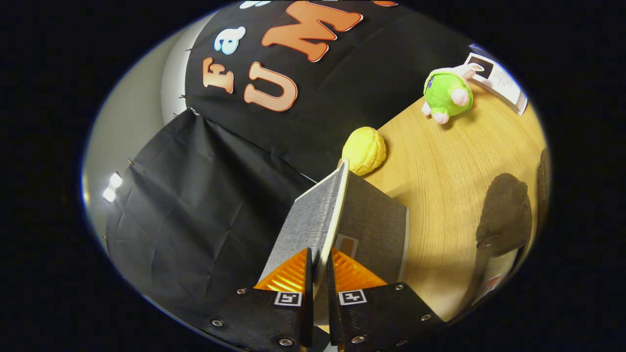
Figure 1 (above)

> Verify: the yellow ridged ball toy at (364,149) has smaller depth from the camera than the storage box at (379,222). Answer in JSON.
{"estimate": false}
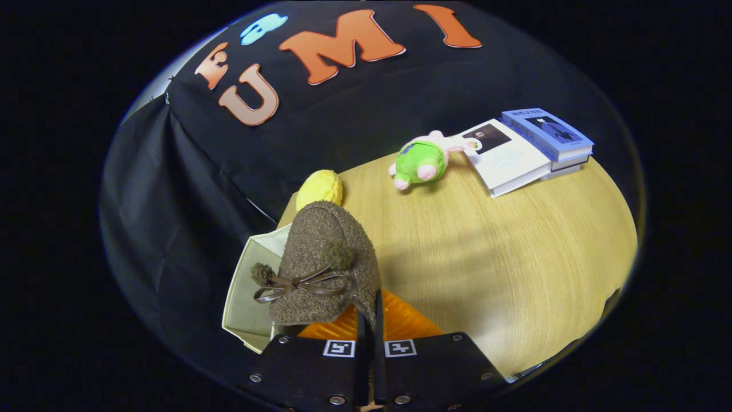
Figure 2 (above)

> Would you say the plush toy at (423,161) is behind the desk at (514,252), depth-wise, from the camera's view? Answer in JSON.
{"estimate": true}
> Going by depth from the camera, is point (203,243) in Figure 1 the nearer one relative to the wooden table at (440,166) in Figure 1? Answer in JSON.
{"estimate": false}
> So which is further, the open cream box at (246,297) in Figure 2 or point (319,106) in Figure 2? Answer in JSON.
{"estimate": "point (319,106) in Figure 2"}
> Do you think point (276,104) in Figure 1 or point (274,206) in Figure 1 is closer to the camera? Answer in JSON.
{"estimate": "point (276,104) in Figure 1"}
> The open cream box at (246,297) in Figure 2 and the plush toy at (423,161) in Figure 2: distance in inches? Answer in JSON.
{"estimate_in": 20.1}
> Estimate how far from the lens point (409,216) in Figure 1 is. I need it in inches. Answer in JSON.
{"estimate_in": 11.0}
